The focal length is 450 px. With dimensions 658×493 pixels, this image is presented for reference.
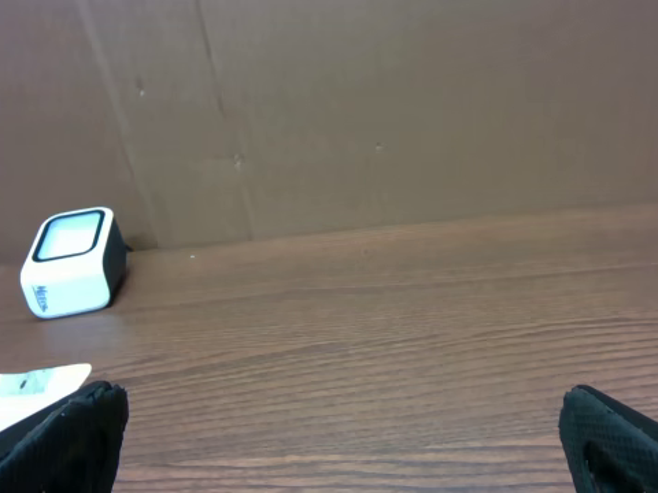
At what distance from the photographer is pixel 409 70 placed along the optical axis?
1.824 ft

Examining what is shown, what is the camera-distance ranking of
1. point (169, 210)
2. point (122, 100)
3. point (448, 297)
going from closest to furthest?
point (448, 297) → point (122, 100) → point (169, 210)

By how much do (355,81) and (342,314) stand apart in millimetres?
301

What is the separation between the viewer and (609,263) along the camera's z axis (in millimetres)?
471

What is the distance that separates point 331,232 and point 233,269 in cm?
15.1

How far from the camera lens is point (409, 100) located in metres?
0.572

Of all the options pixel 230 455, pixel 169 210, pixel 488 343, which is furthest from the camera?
pixel 169 210

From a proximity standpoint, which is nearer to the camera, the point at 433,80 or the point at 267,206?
the point at 433,80

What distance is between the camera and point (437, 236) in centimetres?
59.1

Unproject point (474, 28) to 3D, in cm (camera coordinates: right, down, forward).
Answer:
(17.9, -26.7, 53.1)

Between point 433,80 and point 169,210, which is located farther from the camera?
point 169,210

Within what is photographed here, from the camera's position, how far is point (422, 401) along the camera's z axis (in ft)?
1.091

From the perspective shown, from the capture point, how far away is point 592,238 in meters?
0.524

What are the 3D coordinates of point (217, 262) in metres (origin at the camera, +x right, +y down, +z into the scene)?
(-0.151, 0.021, 0.614)

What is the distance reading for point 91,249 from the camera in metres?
0.532

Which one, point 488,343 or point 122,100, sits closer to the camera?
point 488,343

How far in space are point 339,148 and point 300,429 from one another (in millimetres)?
385

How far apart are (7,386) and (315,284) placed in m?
0.299

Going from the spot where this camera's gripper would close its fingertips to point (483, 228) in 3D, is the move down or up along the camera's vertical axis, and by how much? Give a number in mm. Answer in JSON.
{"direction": "up", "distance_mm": 60}

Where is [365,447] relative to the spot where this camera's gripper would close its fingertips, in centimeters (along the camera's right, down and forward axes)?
(2.1, 10.4, 21.0)

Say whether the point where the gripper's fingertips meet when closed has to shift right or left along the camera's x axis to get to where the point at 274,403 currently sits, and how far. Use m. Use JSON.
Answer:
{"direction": "left", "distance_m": 0.047}

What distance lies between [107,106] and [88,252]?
0.662 feet

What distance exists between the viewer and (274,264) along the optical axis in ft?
1.903

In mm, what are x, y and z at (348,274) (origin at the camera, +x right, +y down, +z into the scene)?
(24, 33, 530)

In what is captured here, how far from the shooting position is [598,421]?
0.259 feet

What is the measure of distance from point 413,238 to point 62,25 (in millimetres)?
509

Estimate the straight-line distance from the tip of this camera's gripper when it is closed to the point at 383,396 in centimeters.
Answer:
26.6
